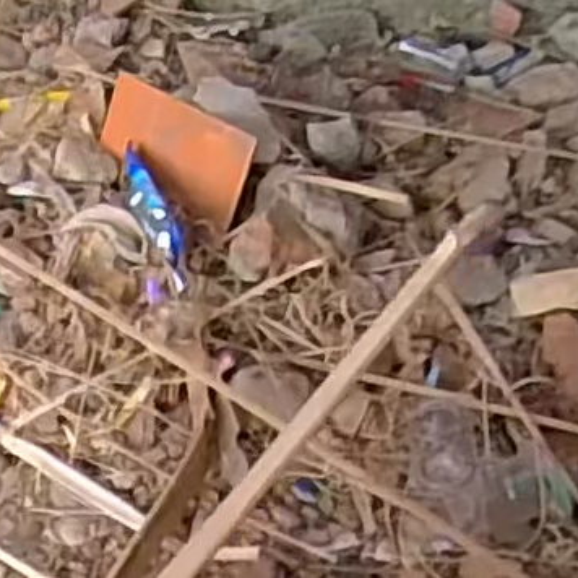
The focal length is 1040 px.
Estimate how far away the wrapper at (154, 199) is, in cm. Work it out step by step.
Edges: (123, 158), (183, 257)
Real size ~ 11.9 cm
Size in pixels = sqrt((183 - 123)**2 + (257 - 158)**2) = 116 px
Depth = focal length * real size / size in pixels = 1040 * 11.9 / 116 = 106.7 cm
